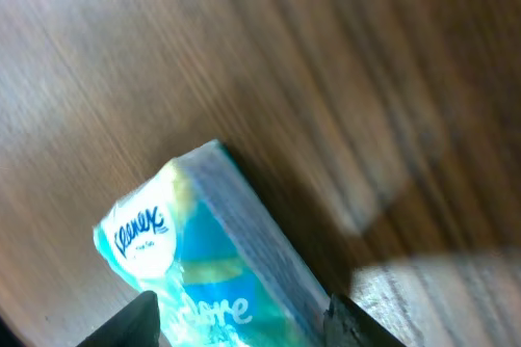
So if I just push forward from here, do I pass within 0.47 inches of the Kleenex tissue pack? Answer: Nope
